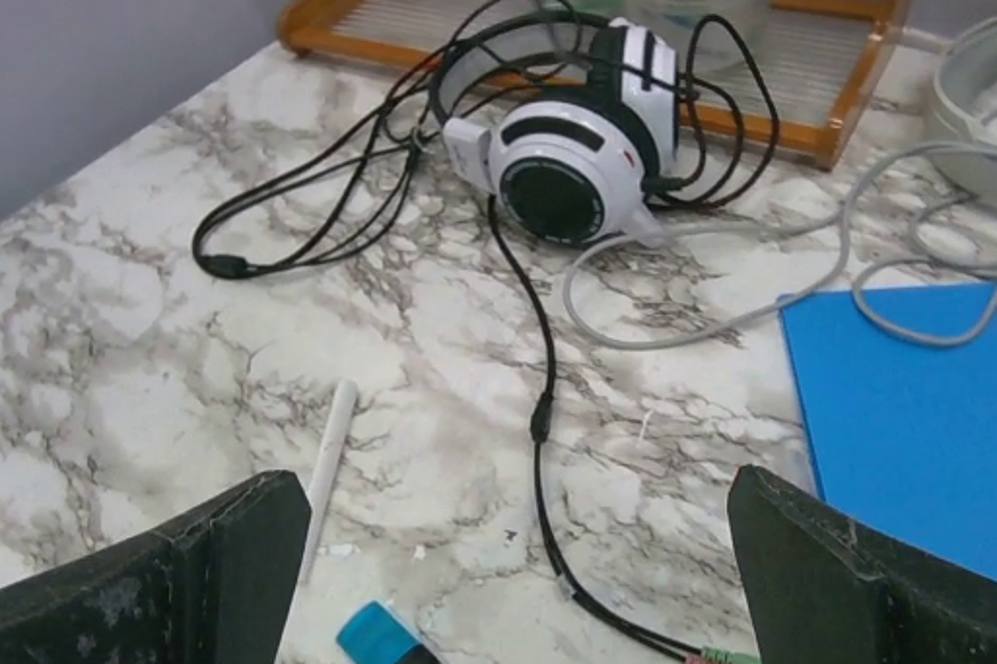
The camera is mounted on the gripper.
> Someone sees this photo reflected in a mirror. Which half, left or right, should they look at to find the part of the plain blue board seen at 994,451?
left
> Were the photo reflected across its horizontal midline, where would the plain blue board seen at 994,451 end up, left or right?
right
